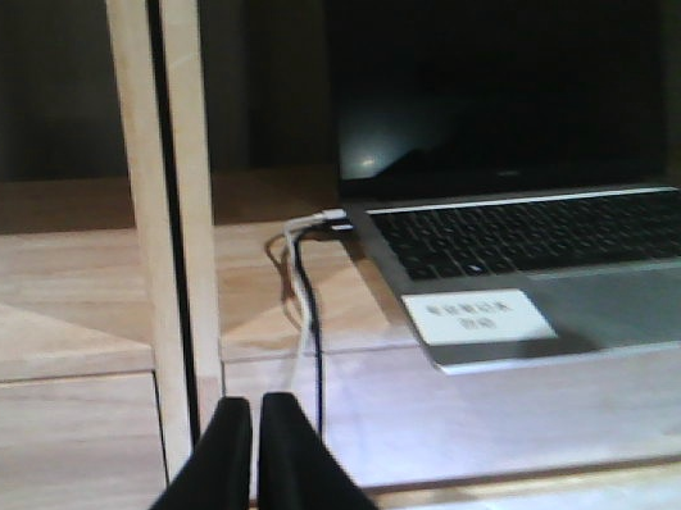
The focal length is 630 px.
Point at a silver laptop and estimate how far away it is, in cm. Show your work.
Pixel: (508, 201)
Endpoints: (340, 190), (663, 163)
Apparent size = sqrt((663 - 340)^2 + (190 - 163)^2) = 324 px
True size ≈ 30.1 cm
Distance from the camera = focal length * true size / apparent size = 630 * 30.1 / 324 = 58.5 cm
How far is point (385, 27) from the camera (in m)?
0.54
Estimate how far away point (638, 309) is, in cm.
40.2
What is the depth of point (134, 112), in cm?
32.1
